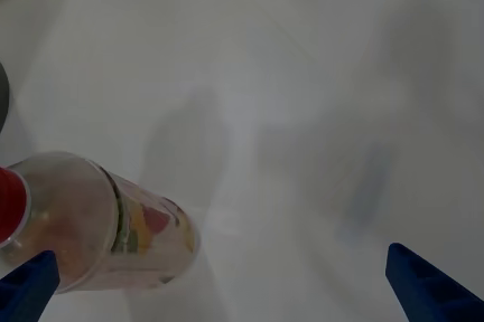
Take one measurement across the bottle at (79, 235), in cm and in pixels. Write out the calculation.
Actual span ≈ 6.2 cm
Opposite edges: (79, 157), (79, 290)
Span in pixels = 290 - 157 = 133 px
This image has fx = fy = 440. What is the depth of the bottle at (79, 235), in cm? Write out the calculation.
Depth = focal length · actual span / span in pixels = 440 · 6.2 / 133 = 20.5 cm
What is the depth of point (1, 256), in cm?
18.4
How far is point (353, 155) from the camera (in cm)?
33.4
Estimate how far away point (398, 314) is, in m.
0.297
